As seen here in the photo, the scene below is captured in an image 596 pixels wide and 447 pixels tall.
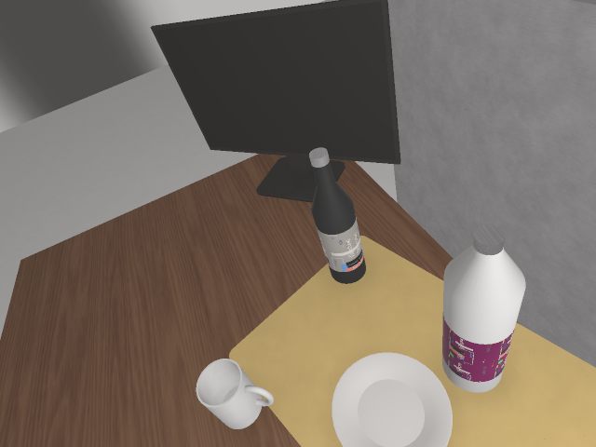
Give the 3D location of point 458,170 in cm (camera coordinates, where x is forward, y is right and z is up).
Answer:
(108.4, 45.7, 15.0)

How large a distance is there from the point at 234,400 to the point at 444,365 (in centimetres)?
33.1

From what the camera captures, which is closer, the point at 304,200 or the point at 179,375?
the point at 179,375

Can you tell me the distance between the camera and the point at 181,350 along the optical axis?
2.532 feet

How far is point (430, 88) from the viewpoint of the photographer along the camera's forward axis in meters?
1.035

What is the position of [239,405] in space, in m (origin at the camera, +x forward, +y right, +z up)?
(0.588, -0.090, -0.281)

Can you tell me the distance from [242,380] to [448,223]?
3.087 feet

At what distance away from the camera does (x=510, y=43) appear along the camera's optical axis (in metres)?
0.728

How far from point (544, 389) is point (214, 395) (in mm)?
514

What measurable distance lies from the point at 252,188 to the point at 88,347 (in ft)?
1.848

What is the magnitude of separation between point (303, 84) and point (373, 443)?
0.695 m

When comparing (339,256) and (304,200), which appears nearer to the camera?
(339,256)

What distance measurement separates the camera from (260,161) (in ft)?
3.901

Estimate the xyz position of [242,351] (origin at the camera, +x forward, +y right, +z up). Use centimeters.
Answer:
(73.3, -10.7, -24.7)

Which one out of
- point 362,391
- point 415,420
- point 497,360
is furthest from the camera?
point 362,391

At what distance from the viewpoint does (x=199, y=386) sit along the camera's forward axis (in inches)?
23.69

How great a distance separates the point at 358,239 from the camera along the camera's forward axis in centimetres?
72.4

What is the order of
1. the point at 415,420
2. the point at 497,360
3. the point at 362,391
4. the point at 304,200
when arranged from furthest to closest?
the point at 304,200 > the point at 362,391 > the point at 415,420 > the point at 497,360

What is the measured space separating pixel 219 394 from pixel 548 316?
0.860 meters

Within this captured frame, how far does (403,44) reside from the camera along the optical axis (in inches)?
41.76

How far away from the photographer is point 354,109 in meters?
0.824

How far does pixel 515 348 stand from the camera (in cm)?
61.2
